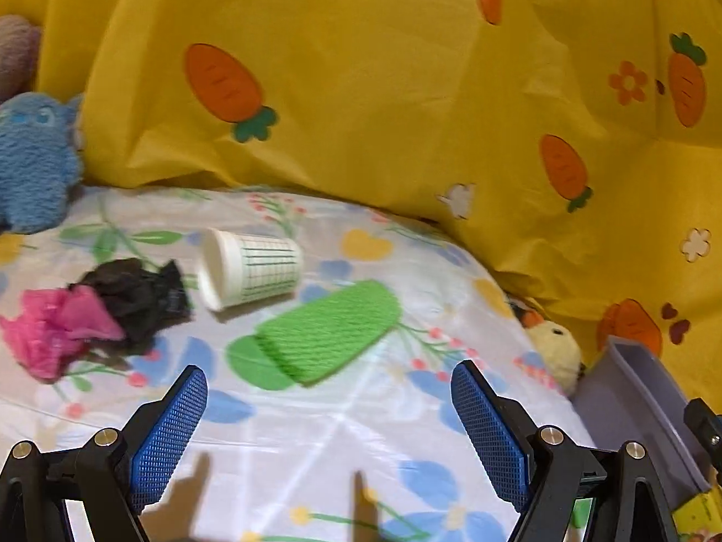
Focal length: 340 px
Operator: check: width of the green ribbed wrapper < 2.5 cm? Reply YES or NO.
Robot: NO.
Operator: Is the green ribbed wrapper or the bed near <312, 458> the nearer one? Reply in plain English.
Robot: Of the green ribbed wrapper and the bed, the shallower in depth is the bed.
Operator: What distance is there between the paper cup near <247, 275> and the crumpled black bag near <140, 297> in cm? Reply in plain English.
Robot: Between the paper cup and the crumpled black bag near <140, 297>, the distance is 9.1 cm.
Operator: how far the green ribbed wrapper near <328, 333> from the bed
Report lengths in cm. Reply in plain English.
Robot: The straight-line distance between the green ribbed wrapper and the bed is 9.7 cm.
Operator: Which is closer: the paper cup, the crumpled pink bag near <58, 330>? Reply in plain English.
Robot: In the depth comparison of the paper cup and the crumpled pink bag near <58, 330>, the closer one is the crumpled pink bag.
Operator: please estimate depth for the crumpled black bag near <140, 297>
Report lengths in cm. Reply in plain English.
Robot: Measured from the camera, the crumpled black bag near <140, 297> is 18.4 cm away.
